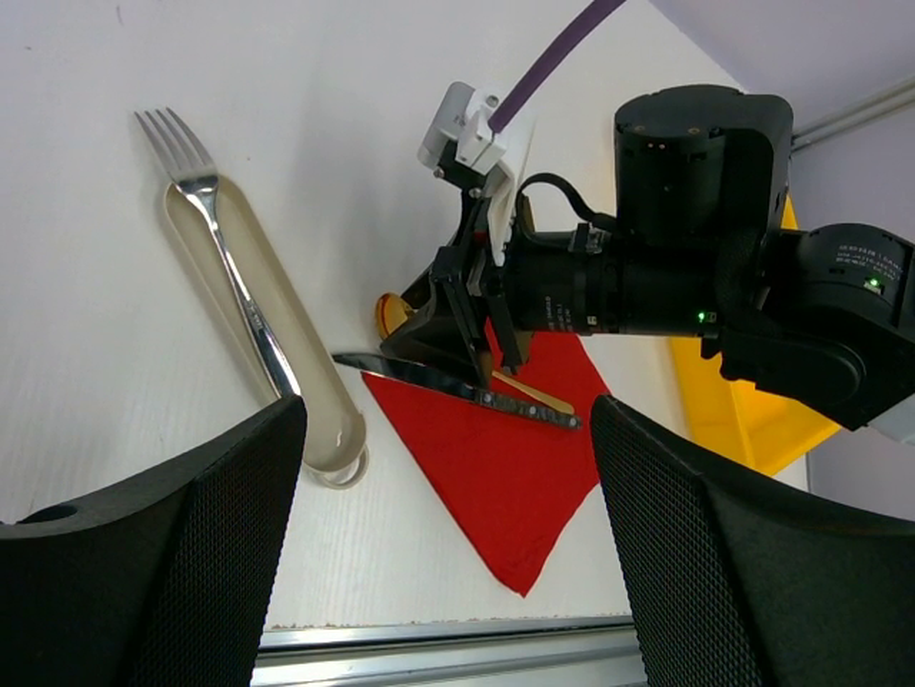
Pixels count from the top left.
Q1. Pulling the fork near (179, 149) toward the side edge of the photo it's farthest from: right or left? Format: JSON
A1. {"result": "right"}

Q2. To carry something from the silver knife near (392, 368) over to the fork near (179, 149), which direction in the camera image does the arm travel, right or left? Format: JSON
A2. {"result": "left"}

Q3. With y growing downward, would a filter keeping objects whose y is greater than the y of the fork near (179, 149) keep the silver knife near (392, 368)? Format: JSON
A3. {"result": "yes"}

